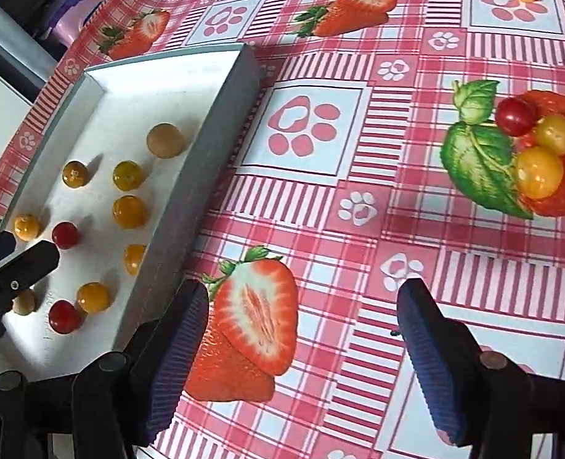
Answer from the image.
The estimated depth of the tray at pixel (x=212, y=134) from the camera is 22cm.
Of the point at (x=347, y=3) and the point at (x=510, y=247), the one with the larger depth is the point at (x=347, y=3).
Looking through the camera, the point at (x=342, y=65) is about 23cm away.
Seen from the camera, the point at (x=389, y=368) lies at a depth of 15cm.
The point at (x=225, y=447) has a depth from the camera of 17cm.
From where the picture was taken, the point at (x=186, y=86) is about 28cm away.
